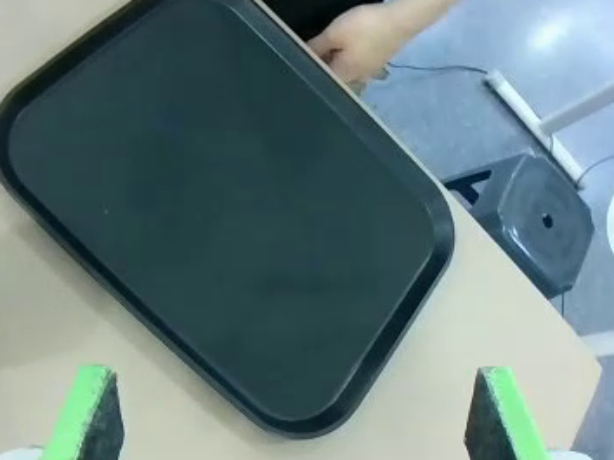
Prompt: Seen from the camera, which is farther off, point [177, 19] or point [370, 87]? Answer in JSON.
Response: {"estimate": "point [370, 87]"}

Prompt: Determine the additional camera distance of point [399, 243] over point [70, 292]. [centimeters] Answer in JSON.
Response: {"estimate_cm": 12.5}

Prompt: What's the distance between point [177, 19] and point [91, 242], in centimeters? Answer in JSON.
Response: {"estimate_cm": 20.3}

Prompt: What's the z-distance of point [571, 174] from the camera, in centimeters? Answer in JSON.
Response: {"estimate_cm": 200.1}

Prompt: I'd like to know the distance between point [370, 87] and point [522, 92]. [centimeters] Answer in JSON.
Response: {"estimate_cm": 63.0}

